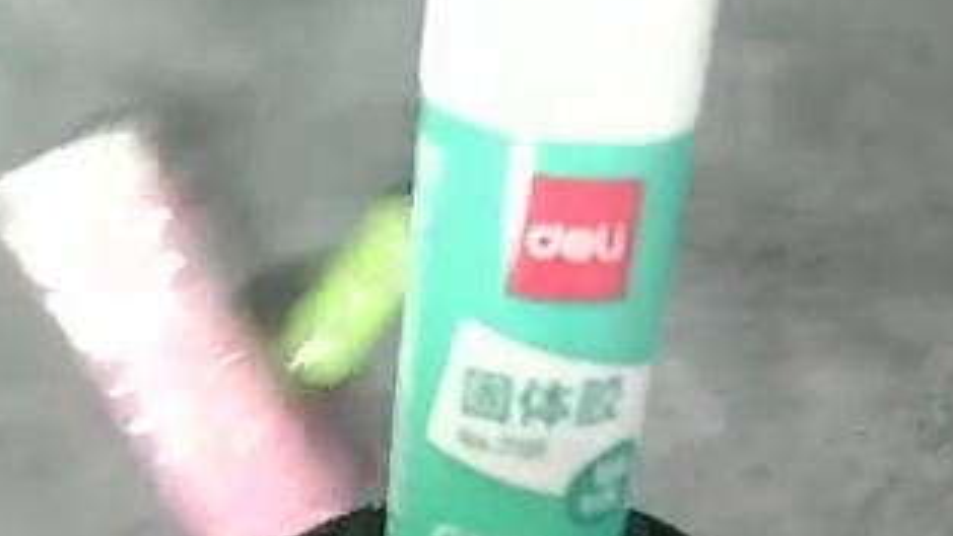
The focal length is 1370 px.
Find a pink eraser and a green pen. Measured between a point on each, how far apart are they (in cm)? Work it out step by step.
Pink eraser: pixel (168, 342), depth ≈ 16.4 cm
Green pen: pixel (351, 287), depth ≈ 17.1 cm
Offset in the image plane ≈ 2.2 cm
Depth offset = 17.1 − 16.4 = 0.7 cm
Distance = √(offset in the image plane² + depth offset²) = √(2.2² + 0.7²) = 2.3 cm
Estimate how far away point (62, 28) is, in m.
0.166
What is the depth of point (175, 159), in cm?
17.1
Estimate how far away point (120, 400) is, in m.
0.182
